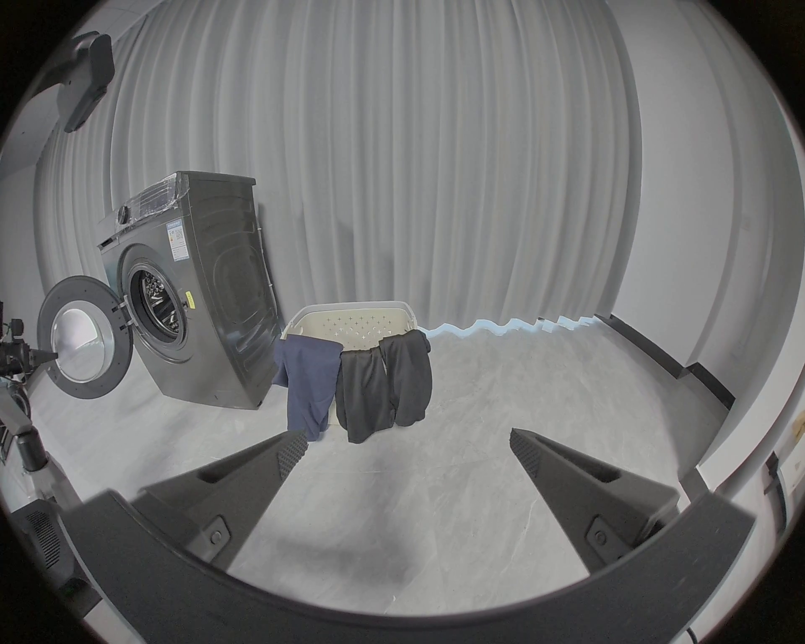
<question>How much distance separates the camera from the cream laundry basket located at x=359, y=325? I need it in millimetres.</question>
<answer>789 millimetres</answer>
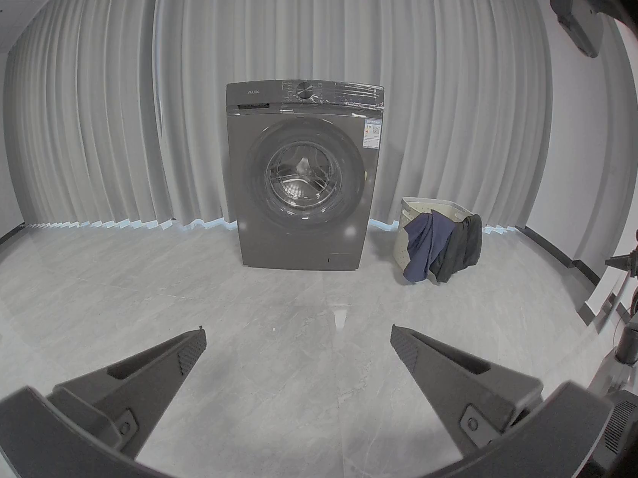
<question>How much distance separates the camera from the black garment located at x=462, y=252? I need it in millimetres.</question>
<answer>792 millimetres</answer>
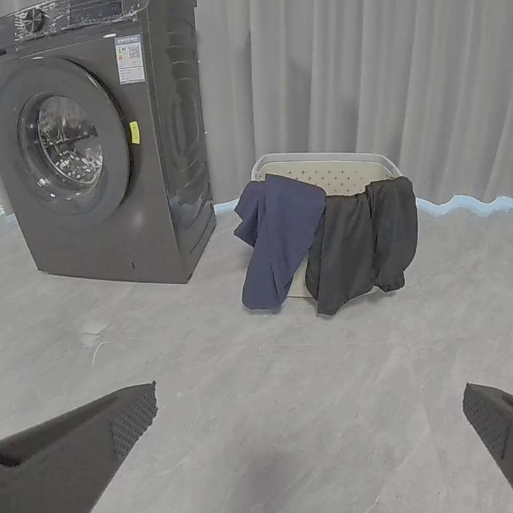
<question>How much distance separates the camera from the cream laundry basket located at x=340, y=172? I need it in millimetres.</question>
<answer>1010 millimetres</answer>
